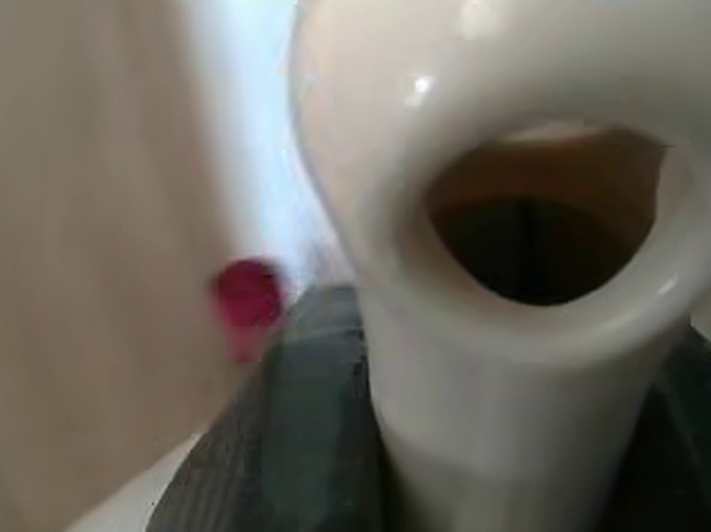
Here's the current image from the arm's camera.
**Question:** Which one is closer to the lens, the point at (x=656, y=475) or the point at (x=103, y=3), in this image? Answer in a sentence.
**Answer:** Pretty sure it's the point at (x=656, y=475).

**Question:** Give the depth of the point at (x=79, y=30) relative to the camera. (Unit: inches) Answer in a sentence.
**Answer:** Its depth is about 37 inches.

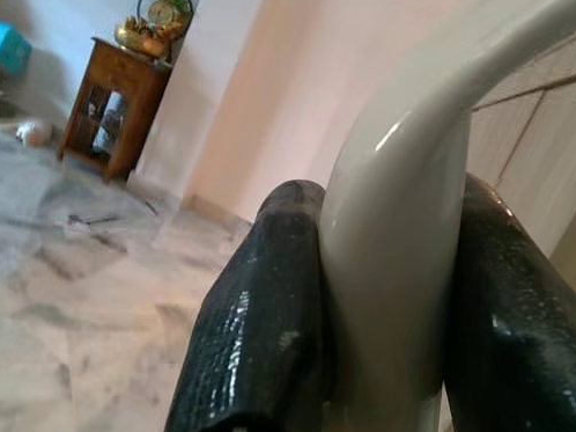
**Question:** Which one is closer to the lens, the point at (x=546, y=114) or the point at (x=392, y=418), in this image? Answer in a sentence.
**Answer:** Pretty sure it's the point at (x=392, y=418).

**Question:** Give the depth of the point at (x=430, y=326) relative to the camera. (Unit: inches) Answer in a sentence.
**Answer:** Its depth is about 3 inches.

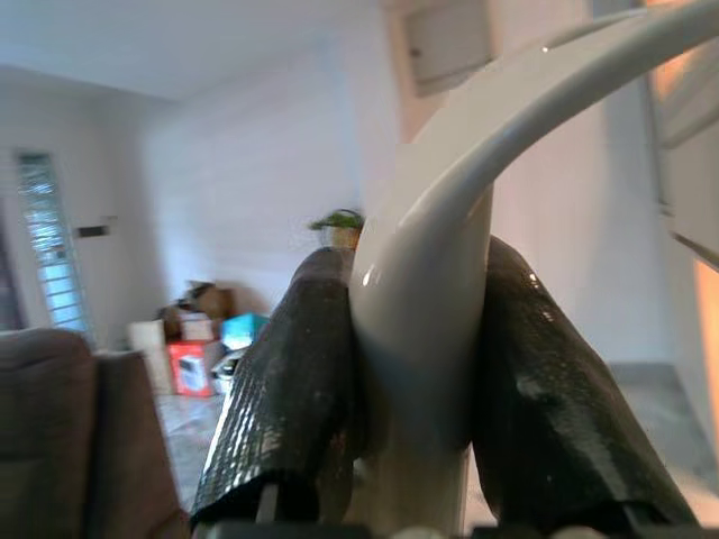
**Question:** Which one is closer to the lens, the point at (x=65, y=405) or the point at (x=618, y=509), in this image? Answer in a sentence.
**Answer:** Pretty sure it's the point at (x=618, y=509).

**Question:** Give the depth of the point at (x=572, y=512) relative to the camera. (Unit: inches) Answer in a sentence.
**Answer:** Its depth is about 3 inches.

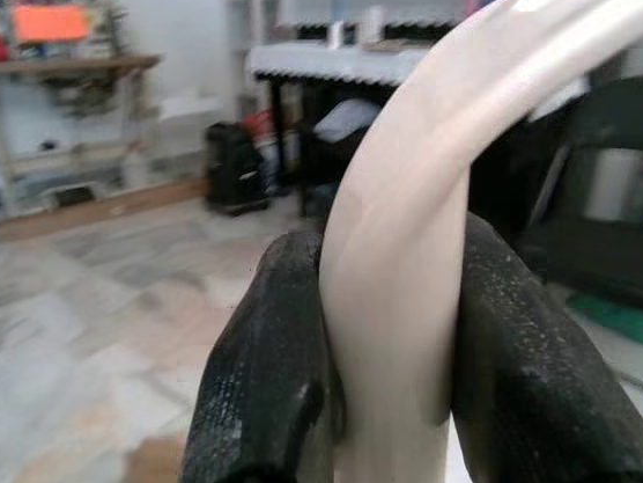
**Question:** Give the depth of the point at (x=408, y=422) relative to the camera. (Unit: inches) Answer in a sentence.
**Answer:** Its depth is about 3 inches.

